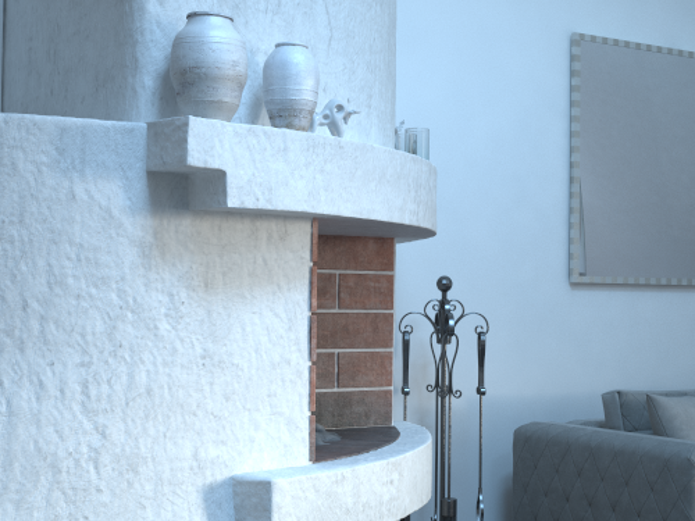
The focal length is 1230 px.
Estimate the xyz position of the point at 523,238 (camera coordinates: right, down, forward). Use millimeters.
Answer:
(812, -103, 5660)

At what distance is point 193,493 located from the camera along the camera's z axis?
3.29 m

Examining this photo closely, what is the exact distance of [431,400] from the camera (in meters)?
5.39

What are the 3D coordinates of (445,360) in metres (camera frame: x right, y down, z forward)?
(0.40, 0.41, 5.03)

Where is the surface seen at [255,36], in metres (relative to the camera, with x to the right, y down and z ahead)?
(-0.26, -0.63, 3.50)

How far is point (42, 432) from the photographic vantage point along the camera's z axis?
309 centimetres

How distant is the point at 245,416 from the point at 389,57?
143 centimetres

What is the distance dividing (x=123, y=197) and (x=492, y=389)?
8.99 ft

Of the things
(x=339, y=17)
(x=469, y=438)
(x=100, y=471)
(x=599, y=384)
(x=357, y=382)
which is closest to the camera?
(x=100, y=471)

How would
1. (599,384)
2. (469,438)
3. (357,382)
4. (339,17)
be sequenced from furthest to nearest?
(599,384)
(469,438)
(357,382)
(339,17)

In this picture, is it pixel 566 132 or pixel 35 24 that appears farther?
pixel 566 132

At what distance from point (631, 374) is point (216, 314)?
3.17 meters

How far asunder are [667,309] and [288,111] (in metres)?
3.33

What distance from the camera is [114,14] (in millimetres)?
3393

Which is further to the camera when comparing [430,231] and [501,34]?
[501,34]

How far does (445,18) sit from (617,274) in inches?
59.1

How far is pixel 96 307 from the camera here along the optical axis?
10.5 ft

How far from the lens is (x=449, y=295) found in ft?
17.9

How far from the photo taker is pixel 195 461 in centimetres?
330

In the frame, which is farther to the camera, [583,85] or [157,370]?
[583,85]

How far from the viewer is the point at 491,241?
5566mm

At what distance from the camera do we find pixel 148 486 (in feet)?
10.5

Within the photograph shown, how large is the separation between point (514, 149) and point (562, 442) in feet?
4.62
